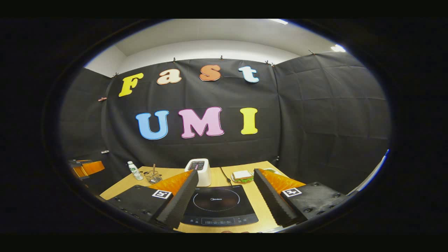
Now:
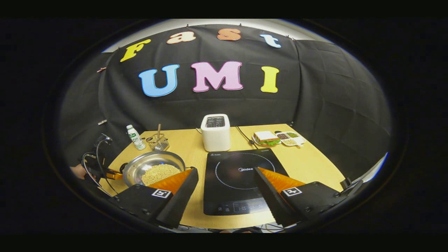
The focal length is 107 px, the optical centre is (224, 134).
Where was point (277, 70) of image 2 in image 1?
[255, 110]
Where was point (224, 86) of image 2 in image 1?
[207, 132]
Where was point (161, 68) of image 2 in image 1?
[154, 113]
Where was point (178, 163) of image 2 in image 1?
hidden
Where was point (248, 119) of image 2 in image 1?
[231, 160]
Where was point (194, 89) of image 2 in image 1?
[182, 135]
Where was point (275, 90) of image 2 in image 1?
[255, 131]
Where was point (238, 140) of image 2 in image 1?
[219, 178]
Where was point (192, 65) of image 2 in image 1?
[179, 112]
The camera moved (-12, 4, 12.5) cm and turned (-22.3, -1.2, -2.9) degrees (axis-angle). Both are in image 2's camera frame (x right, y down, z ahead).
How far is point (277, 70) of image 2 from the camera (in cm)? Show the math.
Match in image 1: (255, 110)
Lens distortion: too large to triangulate
Estimated depth ≈ 64.5 cm
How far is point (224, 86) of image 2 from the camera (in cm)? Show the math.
Match in image 1: (207, 132)
Lens distortion: too large to triangulate
Estimated depth ≈ 72.9 cm
